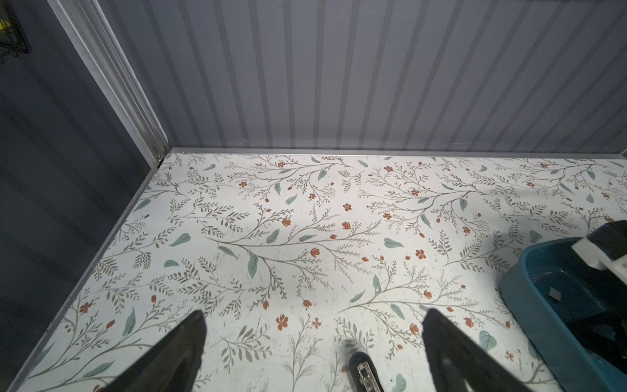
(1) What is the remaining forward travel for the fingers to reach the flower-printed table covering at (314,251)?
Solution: Roughly 22.1 centimeters.
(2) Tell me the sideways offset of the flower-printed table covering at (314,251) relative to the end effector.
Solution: Something like 0.5 centimeters right.
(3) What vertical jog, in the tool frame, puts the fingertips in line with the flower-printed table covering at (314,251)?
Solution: You'd move 14.7 centimeters down.
